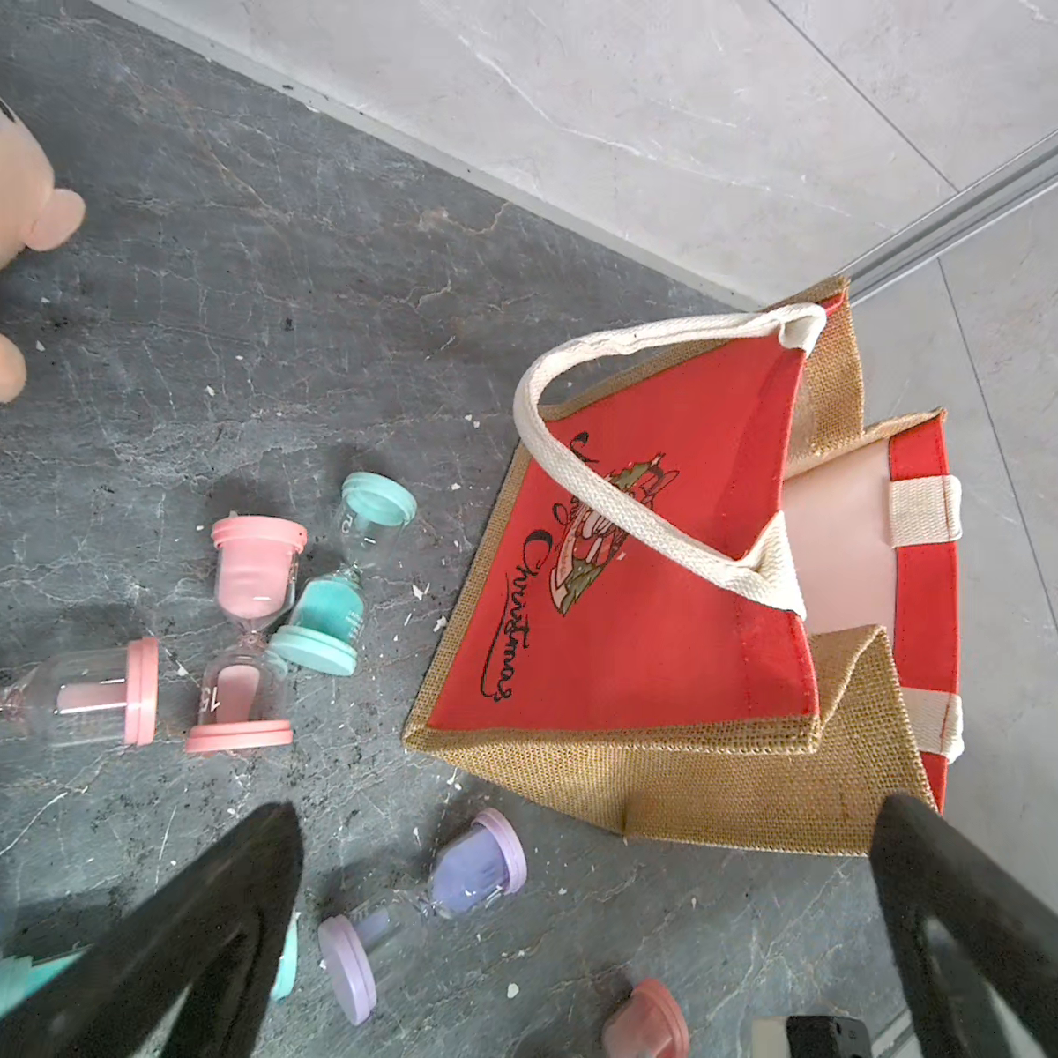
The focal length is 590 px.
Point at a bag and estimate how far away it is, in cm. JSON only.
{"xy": [632, 685], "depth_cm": 25.7}
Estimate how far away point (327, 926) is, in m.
0.282
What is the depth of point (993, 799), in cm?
61.8
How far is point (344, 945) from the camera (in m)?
0.272
